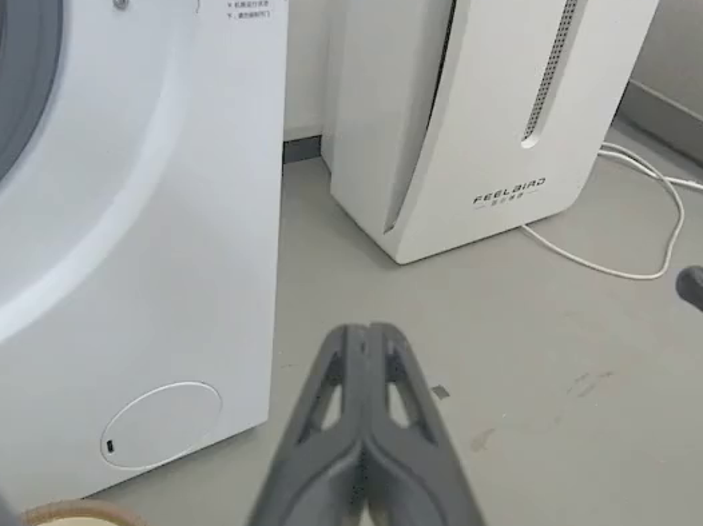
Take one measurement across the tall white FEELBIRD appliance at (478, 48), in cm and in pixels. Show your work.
Real size: about 41.8 cm
Edge pixels: (332, 37), (633, 61)
Apparent size = sqrt((633 - 332)^2 + (61 - 37)^2) = 302 px
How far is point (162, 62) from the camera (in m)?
0.410
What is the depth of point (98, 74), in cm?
39.5
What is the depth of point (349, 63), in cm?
89.1
